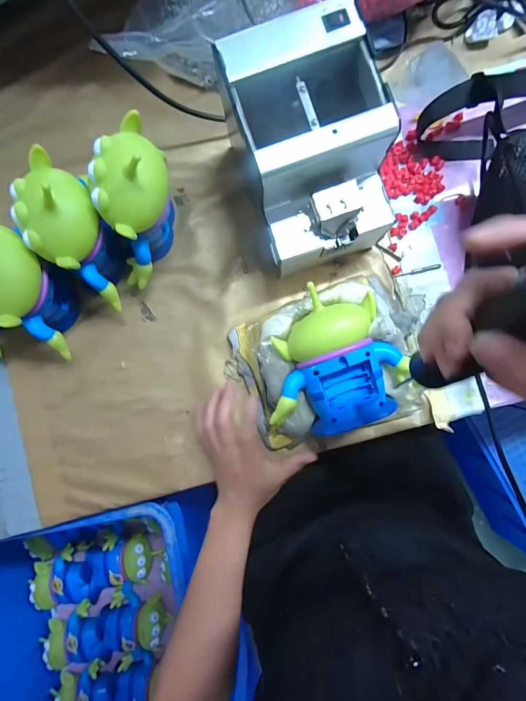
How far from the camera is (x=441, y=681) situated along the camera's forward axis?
0.558 ft

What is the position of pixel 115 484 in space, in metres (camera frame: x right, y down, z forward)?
(-0.181, 0.164, 0.417)

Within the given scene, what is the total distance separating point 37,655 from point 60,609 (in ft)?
0.280

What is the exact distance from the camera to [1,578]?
686mm

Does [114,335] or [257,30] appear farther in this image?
[114,335]

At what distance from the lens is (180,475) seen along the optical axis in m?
0.411

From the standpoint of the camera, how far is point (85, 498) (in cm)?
41.7

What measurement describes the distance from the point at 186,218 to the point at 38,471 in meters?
0.366

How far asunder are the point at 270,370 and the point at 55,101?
0.488 metres

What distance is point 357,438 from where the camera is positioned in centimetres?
41.6

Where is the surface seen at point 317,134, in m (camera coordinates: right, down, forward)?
(0.046, -0.180, 0.284)

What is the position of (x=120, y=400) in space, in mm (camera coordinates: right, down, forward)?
(-176, 62, 420)

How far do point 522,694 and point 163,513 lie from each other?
38.2 cm

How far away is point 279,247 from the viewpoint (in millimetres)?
347

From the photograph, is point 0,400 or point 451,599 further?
point 0,400

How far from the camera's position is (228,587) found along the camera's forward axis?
1.124 ft

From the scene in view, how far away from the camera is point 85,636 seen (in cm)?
76.0

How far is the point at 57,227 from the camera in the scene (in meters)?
0.315

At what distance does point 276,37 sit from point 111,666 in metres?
1.176

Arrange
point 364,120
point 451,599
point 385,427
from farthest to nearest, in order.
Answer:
1. point 385,427
2. point 364,120
3. point 451,599

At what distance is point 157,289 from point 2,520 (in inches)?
13.81

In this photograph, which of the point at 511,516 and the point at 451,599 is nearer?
the point at 451,599

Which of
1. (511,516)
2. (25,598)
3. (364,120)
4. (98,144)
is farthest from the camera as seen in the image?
(511,516)
